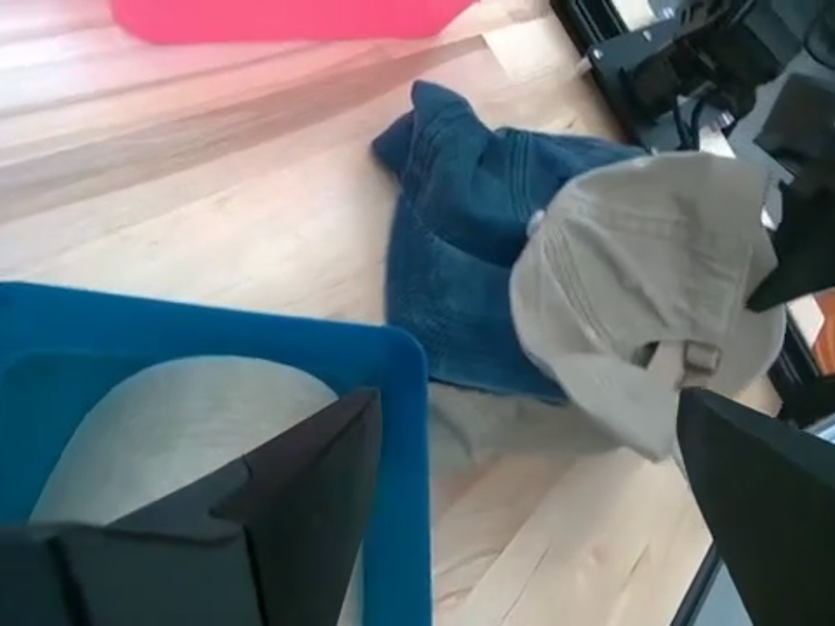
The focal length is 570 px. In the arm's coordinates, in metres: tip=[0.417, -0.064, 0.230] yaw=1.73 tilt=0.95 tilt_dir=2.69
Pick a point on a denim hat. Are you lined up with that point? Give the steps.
Denim hat: at (479, 226)
Where the gripper would land if it went straight down: (215, 492)
Error right in the picture ~ 0.104 m
Error up in the picture ~ 0.152 m
Picture right, in the arm's axes = (cos(yaw), sin(yaw)) = (cos(1.73), sin(1.73)) = (-0.159, 0.987)
Picture up, in the arm's axes = (-sin(yaw), cos(yaw)) = (-0.987, -0.159)
Move = error right * picture right + error up * picture up = 0.104 * (-0.159, 0.987) + 0.152 * (-0.987, -0.159) = (-0.167, 0.078) m
Target = tip + move = (0.417, -0.064) + (-0.167, 0.078) = (0.250, 0.014) m
Length of the move = sqrt((-0.167)**2 + 0.078**2) = 0.184 m
Lined up (within 0.02 m)? 0.184 >= 0.02, so no
